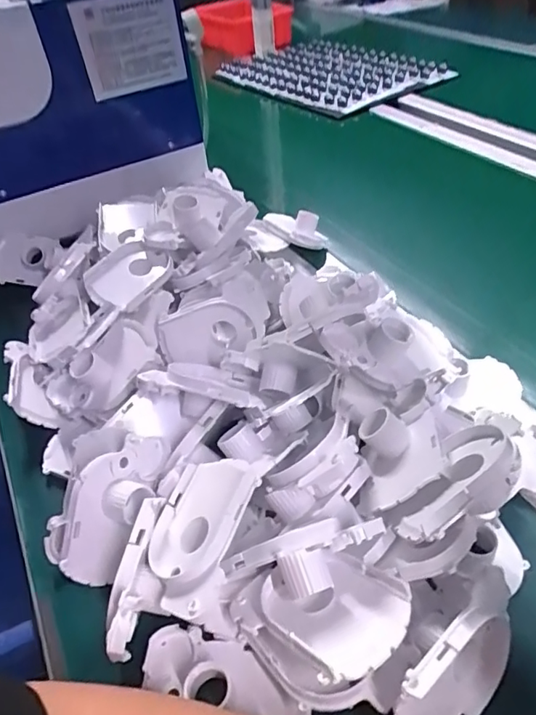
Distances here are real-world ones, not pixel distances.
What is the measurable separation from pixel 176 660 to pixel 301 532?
0.12 meters

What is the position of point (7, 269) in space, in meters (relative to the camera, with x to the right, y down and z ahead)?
(-0.323, -0.109, 0.645)

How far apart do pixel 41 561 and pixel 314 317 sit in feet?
0.90

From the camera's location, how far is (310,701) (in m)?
0.28

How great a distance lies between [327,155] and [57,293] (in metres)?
0.81

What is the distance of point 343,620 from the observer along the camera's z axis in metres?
0.28

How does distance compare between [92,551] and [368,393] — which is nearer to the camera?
[92,551]

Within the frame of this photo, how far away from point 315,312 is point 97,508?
20.8 centimetres

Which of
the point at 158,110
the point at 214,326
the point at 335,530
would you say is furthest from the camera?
the point at 158,110

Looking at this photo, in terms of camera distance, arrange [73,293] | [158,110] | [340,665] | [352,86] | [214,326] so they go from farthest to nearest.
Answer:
1. [352,86]
2. [158,110]
3. [73,293]
4. [214,326]
5. [340,665]

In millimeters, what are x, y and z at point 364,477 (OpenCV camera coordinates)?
(65, 82, 352)

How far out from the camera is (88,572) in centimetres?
34.4

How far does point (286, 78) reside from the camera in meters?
1.09

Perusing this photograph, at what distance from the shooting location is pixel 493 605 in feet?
0.95

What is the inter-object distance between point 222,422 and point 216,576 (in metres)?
0.13

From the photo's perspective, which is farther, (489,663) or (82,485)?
(82,485)

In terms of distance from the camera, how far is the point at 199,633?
0.33 metres

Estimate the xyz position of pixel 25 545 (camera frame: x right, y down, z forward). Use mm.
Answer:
(-187, 145, 400)

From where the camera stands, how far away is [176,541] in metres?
0.34

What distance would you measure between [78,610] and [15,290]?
16.14 inches

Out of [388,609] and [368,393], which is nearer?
[388,609]

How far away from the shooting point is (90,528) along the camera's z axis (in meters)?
0.35

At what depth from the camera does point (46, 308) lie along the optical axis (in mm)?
517
